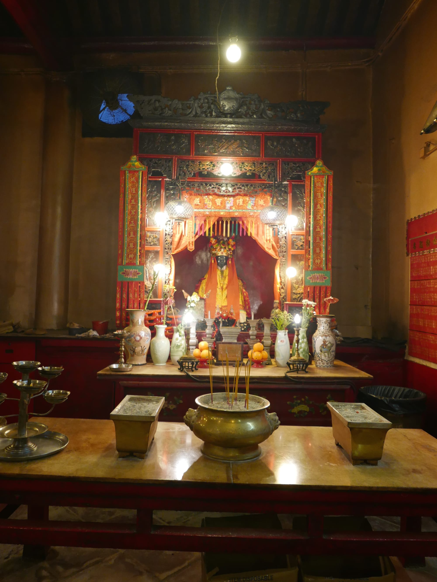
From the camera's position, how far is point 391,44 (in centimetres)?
473

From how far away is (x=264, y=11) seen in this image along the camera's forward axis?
16.8 feet

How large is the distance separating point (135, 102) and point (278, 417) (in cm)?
379

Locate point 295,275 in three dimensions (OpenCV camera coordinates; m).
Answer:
(0.90, -0.18, 4.41)

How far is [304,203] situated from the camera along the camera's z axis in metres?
4.44

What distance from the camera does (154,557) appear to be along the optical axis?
2.21 metres

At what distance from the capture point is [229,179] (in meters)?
4.51

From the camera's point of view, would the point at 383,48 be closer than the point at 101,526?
No

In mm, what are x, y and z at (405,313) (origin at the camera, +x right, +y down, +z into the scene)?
(2059, 243, 4160)

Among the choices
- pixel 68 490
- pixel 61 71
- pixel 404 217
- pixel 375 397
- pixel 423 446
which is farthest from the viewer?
pixel 61 71

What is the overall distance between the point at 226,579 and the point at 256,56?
594 centimetres

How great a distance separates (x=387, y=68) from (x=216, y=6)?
239 centimetres

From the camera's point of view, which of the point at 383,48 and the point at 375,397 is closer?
the point at 375,397

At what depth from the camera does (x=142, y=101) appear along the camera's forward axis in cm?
441

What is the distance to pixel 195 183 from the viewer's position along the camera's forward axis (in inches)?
178

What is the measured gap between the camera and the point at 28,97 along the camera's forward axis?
17.5ft

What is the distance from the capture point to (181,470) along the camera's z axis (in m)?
1.49

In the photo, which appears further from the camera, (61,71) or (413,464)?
(61,71)

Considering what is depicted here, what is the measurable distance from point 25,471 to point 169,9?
5803 millimetres

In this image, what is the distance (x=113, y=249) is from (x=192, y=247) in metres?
1.28

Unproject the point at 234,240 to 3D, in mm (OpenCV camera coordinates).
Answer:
(225, -722, 5445)

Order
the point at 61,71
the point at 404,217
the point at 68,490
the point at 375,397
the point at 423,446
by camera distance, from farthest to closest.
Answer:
the point at 61,71 → the point at 404,217 → the point at 375,397 → the point at 423,446 → the point at 68,490

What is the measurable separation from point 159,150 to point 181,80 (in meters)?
1.66
